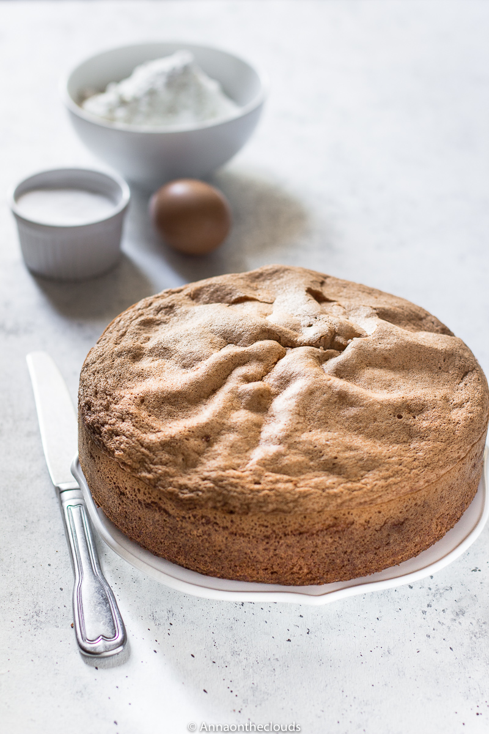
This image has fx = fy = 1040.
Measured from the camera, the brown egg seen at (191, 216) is 0.71 m away.
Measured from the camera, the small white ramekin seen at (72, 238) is 0.69 m away.
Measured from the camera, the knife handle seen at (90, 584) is 0.51 m away.
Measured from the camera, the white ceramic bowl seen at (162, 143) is 0.73 m away.
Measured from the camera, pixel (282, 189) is 0.82 m away.
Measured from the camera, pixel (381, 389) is 0.53 m away.
